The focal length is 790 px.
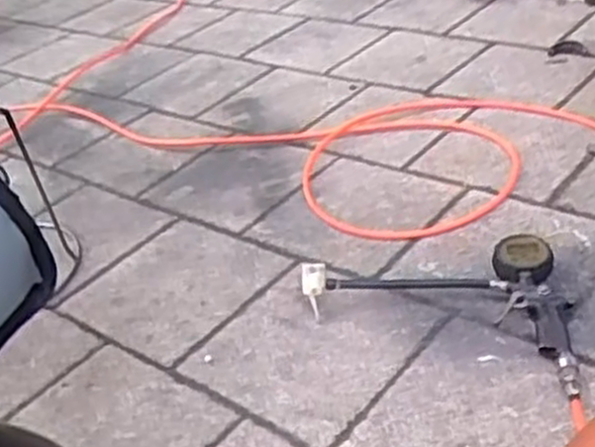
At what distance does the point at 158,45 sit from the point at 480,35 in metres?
0.72

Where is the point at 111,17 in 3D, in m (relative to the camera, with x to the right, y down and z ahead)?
(-0.468, -0.521, 2.062)

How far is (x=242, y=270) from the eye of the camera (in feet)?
3.60

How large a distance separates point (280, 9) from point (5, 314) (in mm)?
1624

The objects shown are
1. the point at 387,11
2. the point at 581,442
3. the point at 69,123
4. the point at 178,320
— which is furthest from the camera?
the point at 387,11

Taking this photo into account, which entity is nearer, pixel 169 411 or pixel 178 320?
pixel 169 411

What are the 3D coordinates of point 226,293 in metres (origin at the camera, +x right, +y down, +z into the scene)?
(-0.094, 0.094, 1.064)

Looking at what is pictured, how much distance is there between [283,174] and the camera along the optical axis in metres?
1.29

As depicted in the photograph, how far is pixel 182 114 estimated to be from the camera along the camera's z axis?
5.019 ft

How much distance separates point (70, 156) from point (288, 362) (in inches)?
28.08

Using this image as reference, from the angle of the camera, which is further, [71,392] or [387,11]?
[387,11]

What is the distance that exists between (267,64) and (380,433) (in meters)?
1.05

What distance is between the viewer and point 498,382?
84.4cm

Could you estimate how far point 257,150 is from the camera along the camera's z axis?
1376 millimetres

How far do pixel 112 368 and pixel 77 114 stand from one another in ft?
2.37

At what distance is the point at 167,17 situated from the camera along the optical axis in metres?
1.98

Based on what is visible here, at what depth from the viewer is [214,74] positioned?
5.543 feet

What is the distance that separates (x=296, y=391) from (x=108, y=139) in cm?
77.2

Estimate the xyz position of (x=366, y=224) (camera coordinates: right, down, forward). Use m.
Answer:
(0.102, 0.002, 1.158)

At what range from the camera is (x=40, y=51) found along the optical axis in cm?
188.0

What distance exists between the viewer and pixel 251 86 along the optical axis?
160.1 centimetres

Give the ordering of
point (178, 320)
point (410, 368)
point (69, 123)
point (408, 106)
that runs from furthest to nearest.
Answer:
point (69, 123) > point (408, 106) > point (178, 320) > point (410, 368)

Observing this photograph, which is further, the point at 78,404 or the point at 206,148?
the point at 206,148
